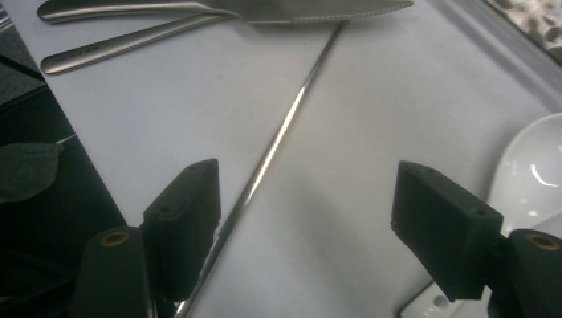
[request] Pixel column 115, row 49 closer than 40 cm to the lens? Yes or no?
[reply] Yes.
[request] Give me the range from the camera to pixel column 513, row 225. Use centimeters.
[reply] Approx. 13.8 cm.
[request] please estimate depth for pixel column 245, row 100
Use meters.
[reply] Approx. 0.170 m.
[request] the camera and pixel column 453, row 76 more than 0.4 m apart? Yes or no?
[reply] No.
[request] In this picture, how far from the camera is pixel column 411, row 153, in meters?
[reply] Approx. 0.160 m.
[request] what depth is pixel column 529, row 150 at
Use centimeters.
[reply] Approx. 14.5 cm.
